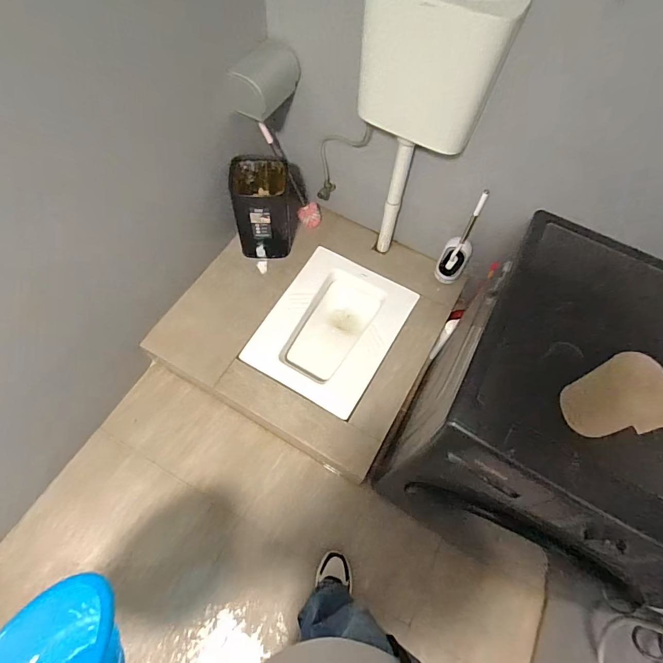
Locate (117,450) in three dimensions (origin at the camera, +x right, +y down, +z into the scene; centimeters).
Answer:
(-74.0, 41.0, 139.4)

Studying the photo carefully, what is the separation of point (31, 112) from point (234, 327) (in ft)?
2.898

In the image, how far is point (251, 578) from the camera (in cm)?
127.4

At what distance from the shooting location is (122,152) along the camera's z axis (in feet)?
3.881

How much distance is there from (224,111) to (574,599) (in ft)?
5.903

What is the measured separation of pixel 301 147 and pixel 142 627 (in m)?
1.707

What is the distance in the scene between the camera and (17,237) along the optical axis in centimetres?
105.2

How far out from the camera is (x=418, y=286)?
1717mm

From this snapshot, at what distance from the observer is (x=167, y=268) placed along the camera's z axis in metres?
1.457

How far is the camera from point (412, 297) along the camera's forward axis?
1.577 m

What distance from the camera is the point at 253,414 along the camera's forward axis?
1368mm

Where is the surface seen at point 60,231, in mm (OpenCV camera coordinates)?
(-770, -284, 1144)

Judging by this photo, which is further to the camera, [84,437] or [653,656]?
[84,437]

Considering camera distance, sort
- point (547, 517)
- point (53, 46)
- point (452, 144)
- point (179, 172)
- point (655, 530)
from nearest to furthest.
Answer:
point (655, 530) < point (547, 517) < point (53, 46) < point (452, 144) < point (179, 172)

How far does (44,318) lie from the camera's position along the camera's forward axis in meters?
1.194

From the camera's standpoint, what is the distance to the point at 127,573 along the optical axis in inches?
48.71

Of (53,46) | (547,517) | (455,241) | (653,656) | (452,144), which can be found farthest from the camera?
(455,241)

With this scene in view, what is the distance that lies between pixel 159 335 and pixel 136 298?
0.153 meters

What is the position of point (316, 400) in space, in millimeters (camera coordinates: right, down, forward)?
(-50, 237, 1379)

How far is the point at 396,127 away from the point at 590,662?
155.2 cm

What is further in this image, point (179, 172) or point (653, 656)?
point (179, 172)

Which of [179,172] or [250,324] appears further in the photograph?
[250,324]

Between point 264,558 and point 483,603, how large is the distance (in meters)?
0.701
